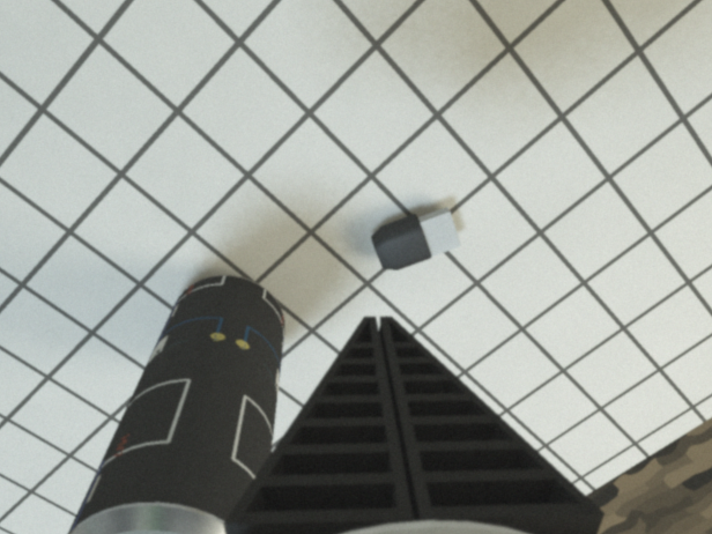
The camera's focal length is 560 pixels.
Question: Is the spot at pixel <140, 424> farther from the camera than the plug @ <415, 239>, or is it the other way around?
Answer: the plug @ <415, 239>

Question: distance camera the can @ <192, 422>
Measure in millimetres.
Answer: 169 mm

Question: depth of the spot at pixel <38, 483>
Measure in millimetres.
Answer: 310 mm

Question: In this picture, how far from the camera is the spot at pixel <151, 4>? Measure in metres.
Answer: 0.206 m

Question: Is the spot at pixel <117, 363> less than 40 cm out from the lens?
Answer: yes

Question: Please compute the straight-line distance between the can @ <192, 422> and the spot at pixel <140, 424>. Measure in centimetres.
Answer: 1.6 cm

